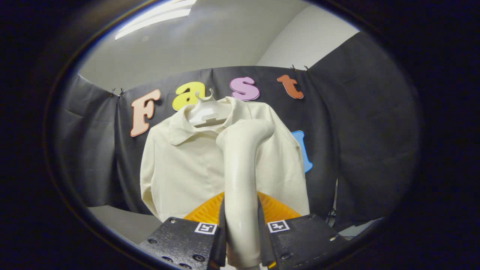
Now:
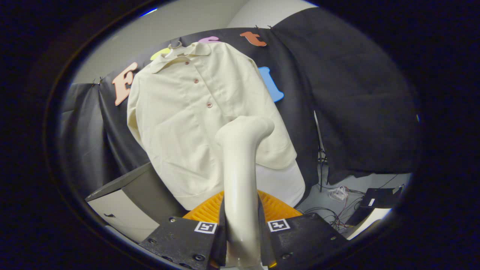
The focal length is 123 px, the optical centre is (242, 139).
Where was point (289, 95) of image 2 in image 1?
[318, 166]
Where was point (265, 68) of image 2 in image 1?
[299, 132]
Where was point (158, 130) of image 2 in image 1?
hidden
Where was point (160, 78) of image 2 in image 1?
[181, 156]
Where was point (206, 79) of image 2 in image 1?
hidden
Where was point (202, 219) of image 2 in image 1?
on the gripper
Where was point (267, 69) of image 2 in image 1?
[301, 133]
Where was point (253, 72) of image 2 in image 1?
[299, 165]
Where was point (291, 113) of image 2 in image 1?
[315, 181]
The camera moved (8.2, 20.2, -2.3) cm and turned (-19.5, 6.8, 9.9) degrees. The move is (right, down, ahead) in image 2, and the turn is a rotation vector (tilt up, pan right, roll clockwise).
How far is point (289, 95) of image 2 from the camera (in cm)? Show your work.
In image 1: (318, 166)
Lens distortion: too large to triangulate
Depth ≈ 73.7 cm
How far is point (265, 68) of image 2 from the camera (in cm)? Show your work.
In image 1: (299, 132)
Lens distortion: too large to triangulate
Depth ≈ 68.1 cm
